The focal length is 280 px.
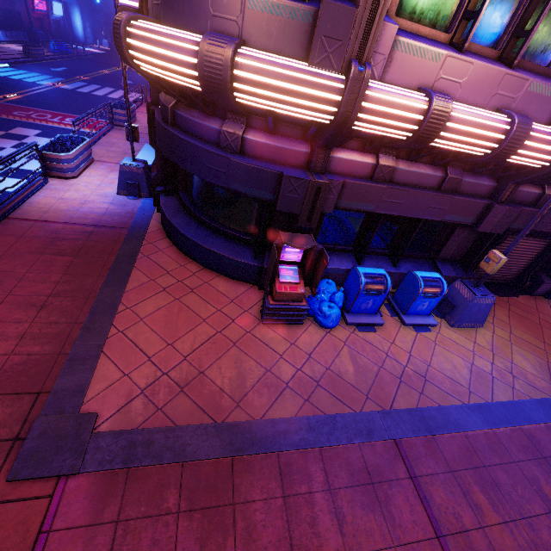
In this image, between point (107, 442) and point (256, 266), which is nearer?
point (107, 442)

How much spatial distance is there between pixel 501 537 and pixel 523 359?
184 inches

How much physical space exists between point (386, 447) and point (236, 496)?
258cm

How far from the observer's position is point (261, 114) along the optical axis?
17.2 ft

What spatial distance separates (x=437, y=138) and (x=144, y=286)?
679 cm

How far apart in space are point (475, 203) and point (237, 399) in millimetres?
7136

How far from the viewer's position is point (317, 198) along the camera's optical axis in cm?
564

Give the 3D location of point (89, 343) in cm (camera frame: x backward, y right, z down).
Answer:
(-500, -338, 124)

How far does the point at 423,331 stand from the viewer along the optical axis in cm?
714

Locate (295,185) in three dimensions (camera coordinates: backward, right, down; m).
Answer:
(-5.41, 0.40, -1.77)

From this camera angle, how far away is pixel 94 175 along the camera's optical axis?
10188 millimetres

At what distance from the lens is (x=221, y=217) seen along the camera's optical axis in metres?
7.21

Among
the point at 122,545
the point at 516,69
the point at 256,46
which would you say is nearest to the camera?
the point at 122,545

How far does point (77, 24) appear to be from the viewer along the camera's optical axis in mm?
42938

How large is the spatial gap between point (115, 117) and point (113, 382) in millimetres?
15828

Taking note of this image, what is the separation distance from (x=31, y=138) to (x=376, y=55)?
48.5ft

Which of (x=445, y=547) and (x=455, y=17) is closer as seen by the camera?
(x=445, y=547)

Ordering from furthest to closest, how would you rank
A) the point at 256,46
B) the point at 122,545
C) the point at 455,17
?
the point at 455,17
the point at 256,46
the point at 122,545

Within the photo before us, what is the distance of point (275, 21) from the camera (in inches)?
162

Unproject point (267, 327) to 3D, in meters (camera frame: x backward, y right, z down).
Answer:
(-6.18, -0.18, 1.17)

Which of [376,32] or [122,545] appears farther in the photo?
[376,32]

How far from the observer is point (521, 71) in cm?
527

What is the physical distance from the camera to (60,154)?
9.00 metres
